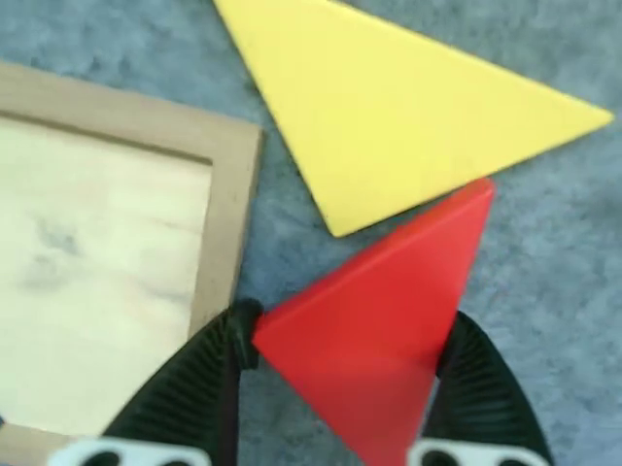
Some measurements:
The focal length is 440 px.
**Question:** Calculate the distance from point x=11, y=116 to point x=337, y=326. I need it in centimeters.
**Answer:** 9.3

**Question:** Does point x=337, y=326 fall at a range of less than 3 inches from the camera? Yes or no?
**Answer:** no

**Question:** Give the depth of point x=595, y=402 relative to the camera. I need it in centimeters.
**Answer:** 13.4

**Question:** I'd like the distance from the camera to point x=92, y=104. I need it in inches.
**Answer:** 3.9

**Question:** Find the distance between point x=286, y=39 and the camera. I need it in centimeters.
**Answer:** 9.3

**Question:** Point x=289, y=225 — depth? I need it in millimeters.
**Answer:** 118

